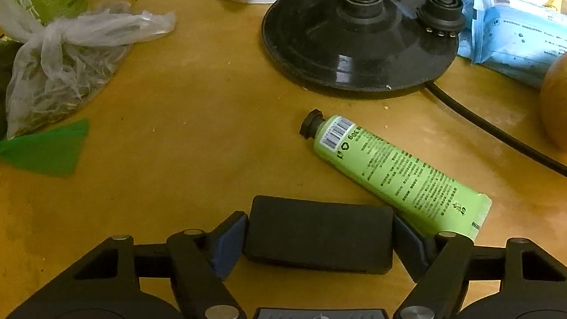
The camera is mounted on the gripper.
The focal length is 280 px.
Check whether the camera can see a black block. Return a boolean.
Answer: True
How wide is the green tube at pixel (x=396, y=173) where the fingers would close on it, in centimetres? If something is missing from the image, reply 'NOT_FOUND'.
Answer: 3 centimeters
